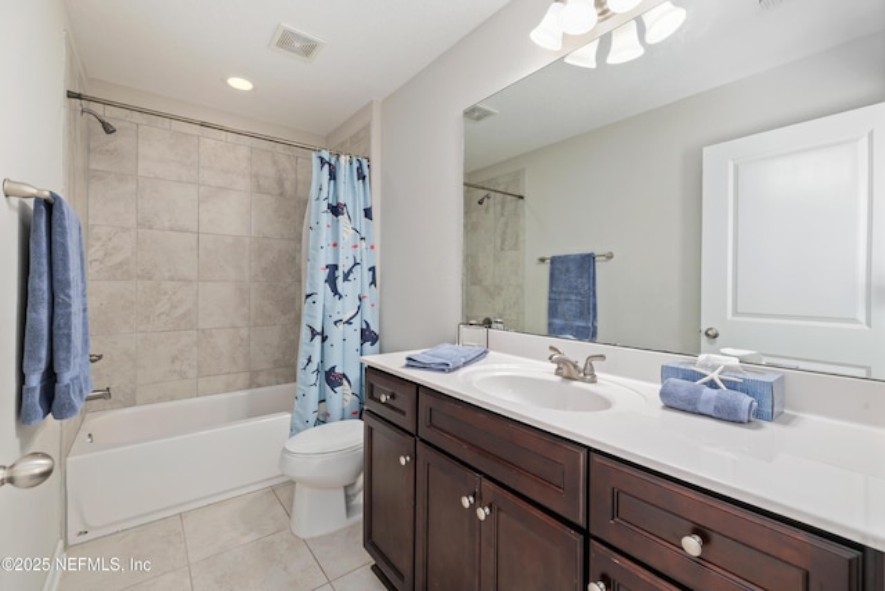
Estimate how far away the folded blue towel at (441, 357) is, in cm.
145.3
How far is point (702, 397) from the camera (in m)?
0.88
